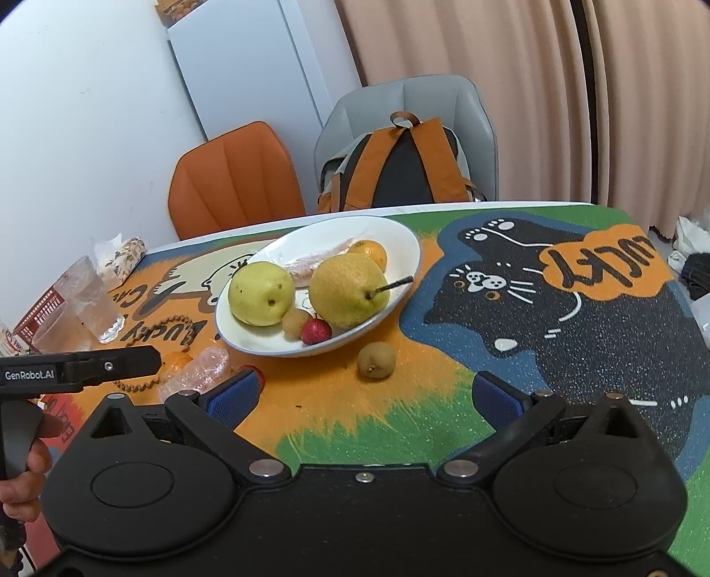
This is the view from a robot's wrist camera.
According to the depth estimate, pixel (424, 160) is 63.4 cm from the camera.
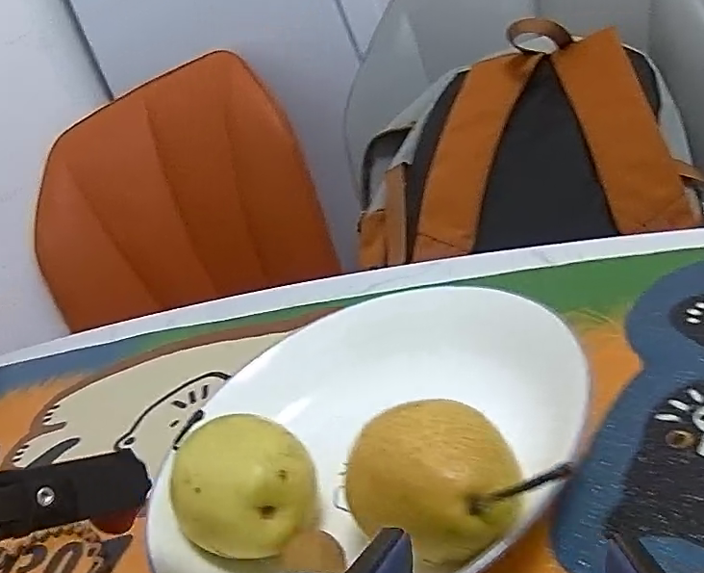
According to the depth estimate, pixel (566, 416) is 25.7 cm from the camera.
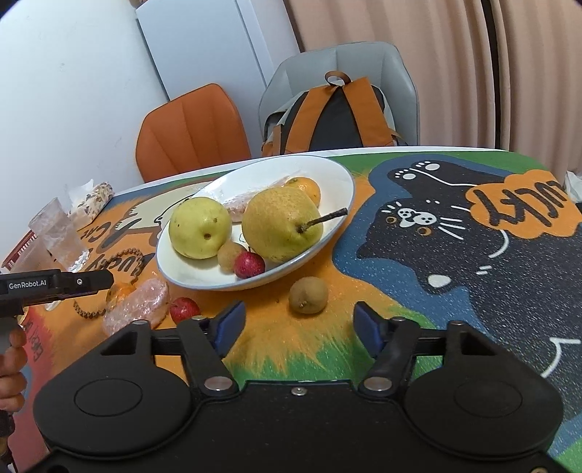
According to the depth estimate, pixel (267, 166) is 33.0 cm from the camera.
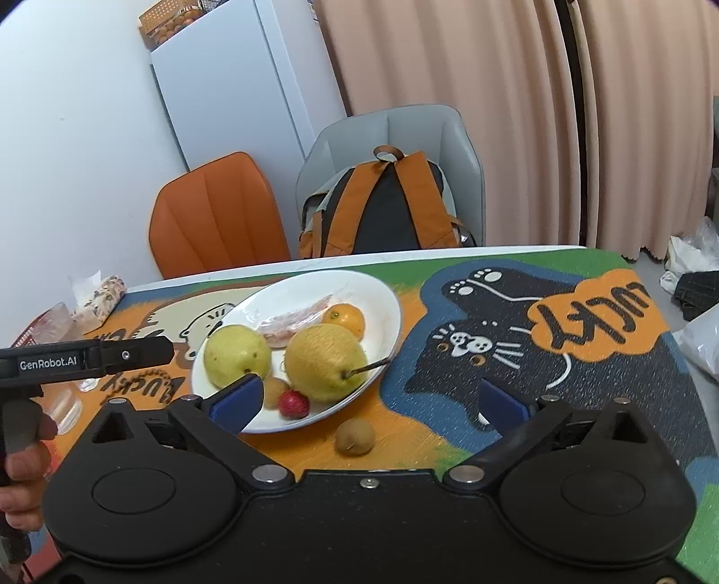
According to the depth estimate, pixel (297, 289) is 37.0 cm from the camera.
